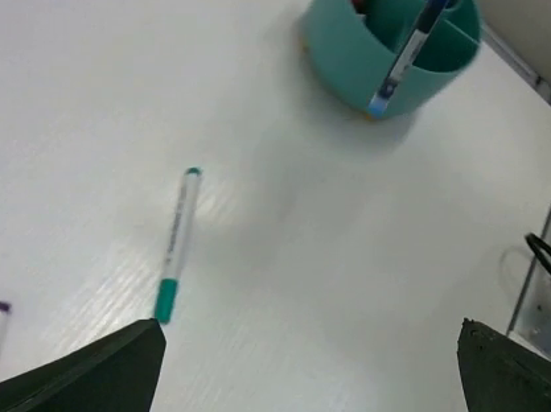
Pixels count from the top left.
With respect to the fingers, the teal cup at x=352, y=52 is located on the right.
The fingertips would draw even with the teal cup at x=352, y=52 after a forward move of 32.9 cm.
